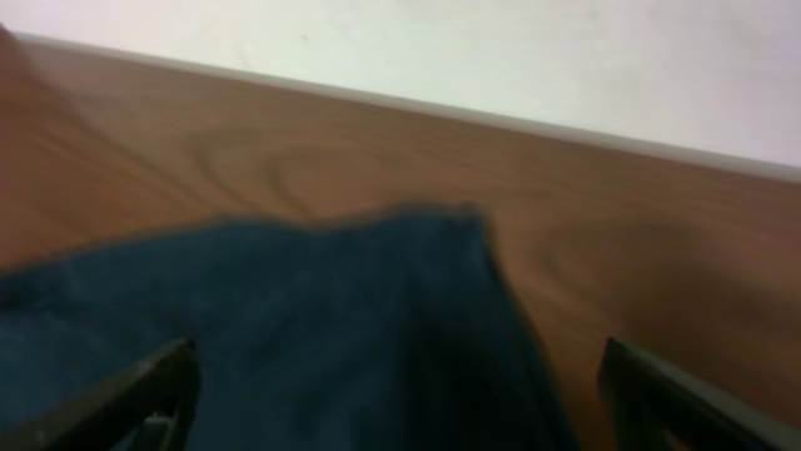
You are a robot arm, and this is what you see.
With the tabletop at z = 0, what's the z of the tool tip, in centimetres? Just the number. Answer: 10.1
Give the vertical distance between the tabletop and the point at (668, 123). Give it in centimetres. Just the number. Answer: 2.5
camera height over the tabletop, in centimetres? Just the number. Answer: 19.5
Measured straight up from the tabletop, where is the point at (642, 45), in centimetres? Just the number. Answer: 7.0
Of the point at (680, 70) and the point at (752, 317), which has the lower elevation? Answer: point at (752, 317)
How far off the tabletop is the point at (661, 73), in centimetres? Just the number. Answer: 5.6
